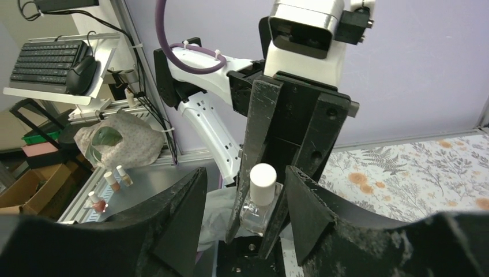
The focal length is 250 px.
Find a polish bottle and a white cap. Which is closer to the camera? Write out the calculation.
Polish bottle: pixel (99, 206), depth: about 67.5 cm
White cap: pixel (262, 173), depth: about 14.8 cm
Compare the depths: 14.8 < 67.5
Answer: white cap
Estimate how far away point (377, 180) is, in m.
0.64
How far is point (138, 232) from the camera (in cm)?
5.6
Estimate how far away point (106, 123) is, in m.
0.74
